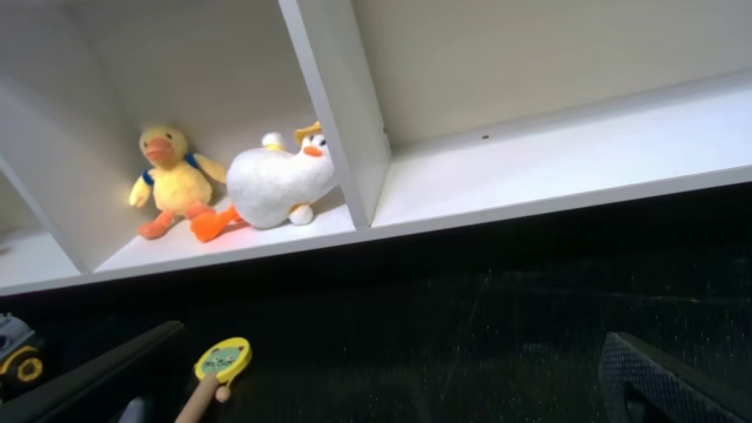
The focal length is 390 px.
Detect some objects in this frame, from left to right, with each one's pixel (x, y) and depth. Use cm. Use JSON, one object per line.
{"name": "yellow duck plush toy", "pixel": [179, 183], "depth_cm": 45.0}
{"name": "white goose plush toy", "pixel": [269, 186], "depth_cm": 34.3}

